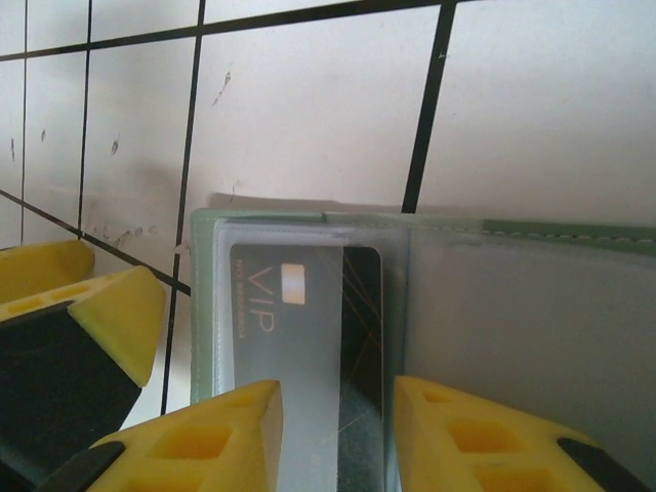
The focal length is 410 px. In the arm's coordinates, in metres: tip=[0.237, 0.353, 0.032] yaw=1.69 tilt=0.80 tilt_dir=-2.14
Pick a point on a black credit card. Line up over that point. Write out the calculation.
Black credit card: pixel (308, 328)
Spot straight below the gripper: (371, 383)
Gap right in the image ≈ -0.019 m
Gap up in the image ≈ 0.012 m
Image right, in the arm's axes = (cos(yaw), sin(yaw)) = (cos(1.69), sin(1.69)) = (-0.119, 0.993)
Image up, in the arm's axes = (-sin(yaw), cos(yaw)) = (-0.993, -0.119)
Move = gap right × image right + gap up × image up = -0.019 × (-0.119, 0.993) + 0.012 × (-0.993, -0.119) = (-0.010, -0.020) m
Goal = tip + move = (0.237, 0.353) + (-0.010, -0.020) = (0.227, 0.333) m
Distance to move = √((-0.010)² + (-0.020)²) = 0.022 m
Lined up before the move (within 0.02 m)? 0.022 ≥ 0.02, so no
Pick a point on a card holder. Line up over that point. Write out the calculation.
Card holder: pixel (513, 308)
Spot straight below the gripper: (371, 383)
Gap right in the image ≈ 0.034 m
Gap up in the image ≈ 0.021 m
Image right, in the arm's axes = (cos(yaw), sin(yaw)) = (cos(1.69), sin(1.69)) = (-0.119, 0.993)
Image up, in the arm's axes = (-sin(yaw), cos(yaw)) = (-0.993, -0.119)
Move = gap right × image right + gap up × image up = 0.034 × (-0.119, 0.993) + 0.021 × (-0.993, -0.119) = (-0.025, 0.031) m
Goal = tip + move = (0.237, 0.353) + (-0.025, 0.031) = (0.212, 0.384) m
Distance to move = √((-0.025)² + 0.031²) = 0.040 m
Lined up before the move (within 0.02 m)? 0.040 ≥ 0.02, so no
